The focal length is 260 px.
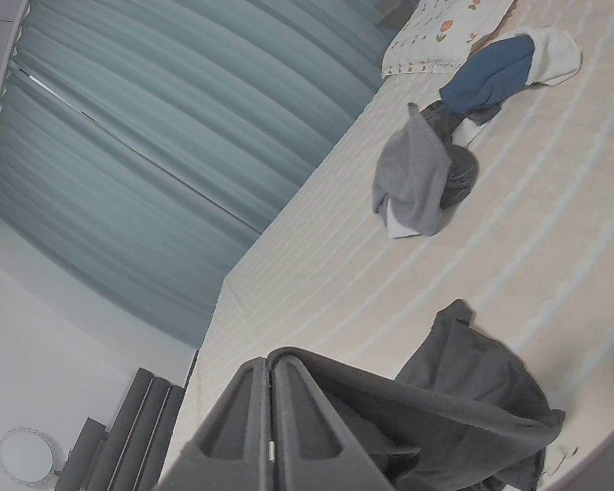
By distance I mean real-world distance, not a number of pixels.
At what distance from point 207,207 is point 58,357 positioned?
6.823ft

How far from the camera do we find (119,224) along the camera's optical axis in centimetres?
172.7

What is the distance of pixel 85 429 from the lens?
1302 millimetres

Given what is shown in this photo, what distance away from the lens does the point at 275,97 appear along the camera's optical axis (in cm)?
138.1

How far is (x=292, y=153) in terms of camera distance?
1.564 meters

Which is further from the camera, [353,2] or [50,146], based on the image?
[50,146]

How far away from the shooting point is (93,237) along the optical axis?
1.773 metres

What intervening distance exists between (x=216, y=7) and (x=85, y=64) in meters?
0.983

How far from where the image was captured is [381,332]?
0.427m

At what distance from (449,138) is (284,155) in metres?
1.228

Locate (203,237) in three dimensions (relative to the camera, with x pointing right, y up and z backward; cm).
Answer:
(-77.0, 5.2, -182.9)

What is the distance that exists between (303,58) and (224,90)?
50.2 cm

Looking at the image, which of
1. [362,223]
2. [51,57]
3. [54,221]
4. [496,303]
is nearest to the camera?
[496,303]

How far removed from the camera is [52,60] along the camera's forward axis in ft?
3.285

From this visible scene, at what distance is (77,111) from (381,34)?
211.7 centimetres

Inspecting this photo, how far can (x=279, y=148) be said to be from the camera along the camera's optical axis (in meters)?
1.541

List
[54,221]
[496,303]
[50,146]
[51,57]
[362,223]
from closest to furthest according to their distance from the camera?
[496,303]
[362,223]
[51,57]
[50,146]
[54,221]

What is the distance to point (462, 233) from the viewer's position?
0.393 m

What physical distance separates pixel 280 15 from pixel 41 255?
9.920ft

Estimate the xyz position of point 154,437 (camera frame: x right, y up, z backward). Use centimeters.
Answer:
(-120.4, -166.0, -167.8)

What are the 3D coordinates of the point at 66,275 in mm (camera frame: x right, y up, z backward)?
(-2389, -361, -1930)

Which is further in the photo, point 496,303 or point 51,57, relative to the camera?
point 51,57

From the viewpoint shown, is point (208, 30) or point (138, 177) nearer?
point (208, 30)
